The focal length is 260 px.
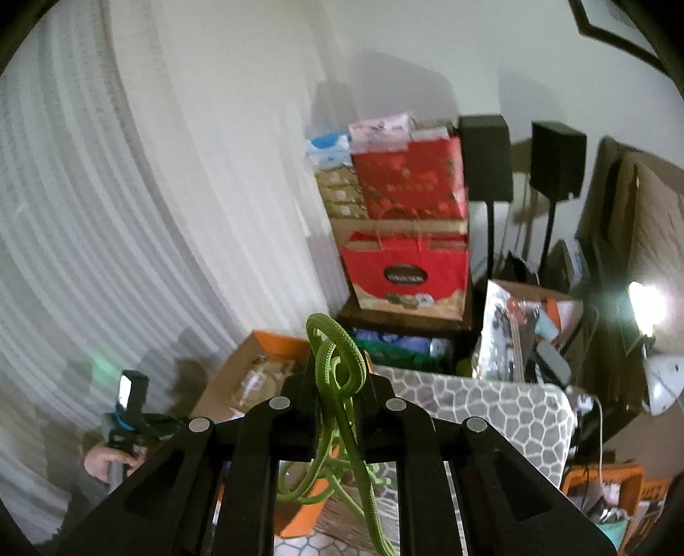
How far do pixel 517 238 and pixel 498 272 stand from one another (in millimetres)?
178

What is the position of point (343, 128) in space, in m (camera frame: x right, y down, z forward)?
(0.022, -0.520, 0.775)

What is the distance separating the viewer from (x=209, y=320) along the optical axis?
20.95 inches

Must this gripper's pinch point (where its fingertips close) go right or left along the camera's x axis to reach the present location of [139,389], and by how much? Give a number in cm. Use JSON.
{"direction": "left", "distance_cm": 27.4}

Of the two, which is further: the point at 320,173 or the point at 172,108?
the point at 320,173

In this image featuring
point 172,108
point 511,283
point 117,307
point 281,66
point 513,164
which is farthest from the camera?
point 513,164

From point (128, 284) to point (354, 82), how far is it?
0.937 m

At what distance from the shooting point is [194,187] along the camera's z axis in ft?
1.262

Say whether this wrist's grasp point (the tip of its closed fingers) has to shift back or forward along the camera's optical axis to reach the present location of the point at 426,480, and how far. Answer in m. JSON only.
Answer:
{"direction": "back", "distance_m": 0.083}

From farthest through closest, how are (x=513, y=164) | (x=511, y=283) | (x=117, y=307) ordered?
(x=513, y=164), (x=511, y=283), (x=117, y=307)

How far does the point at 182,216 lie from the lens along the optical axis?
37.8 centimetres

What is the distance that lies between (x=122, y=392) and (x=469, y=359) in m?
0.837

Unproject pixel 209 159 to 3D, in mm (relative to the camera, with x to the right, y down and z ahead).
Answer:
(-230, -224, 399)

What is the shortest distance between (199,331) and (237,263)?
0.216 m

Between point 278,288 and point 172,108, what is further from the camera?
point 278,288

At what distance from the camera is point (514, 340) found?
1.860ft

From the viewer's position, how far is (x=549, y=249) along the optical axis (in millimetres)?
823

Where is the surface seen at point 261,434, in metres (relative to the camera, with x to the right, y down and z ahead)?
(-0.021, 0.043, 0.064)

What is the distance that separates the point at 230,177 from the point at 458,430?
51.0 cm

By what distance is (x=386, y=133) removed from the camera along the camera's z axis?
559 mm

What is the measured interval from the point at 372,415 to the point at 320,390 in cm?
2.5

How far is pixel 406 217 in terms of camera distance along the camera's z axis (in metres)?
0.665

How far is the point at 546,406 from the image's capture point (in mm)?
294

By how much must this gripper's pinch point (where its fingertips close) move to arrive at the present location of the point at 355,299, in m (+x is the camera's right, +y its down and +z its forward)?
(0.064, 0.018, 0.748)

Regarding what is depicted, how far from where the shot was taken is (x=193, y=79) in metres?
0.319

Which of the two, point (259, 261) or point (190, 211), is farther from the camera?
point (259, 261)

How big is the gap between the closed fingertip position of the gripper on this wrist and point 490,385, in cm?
37.3
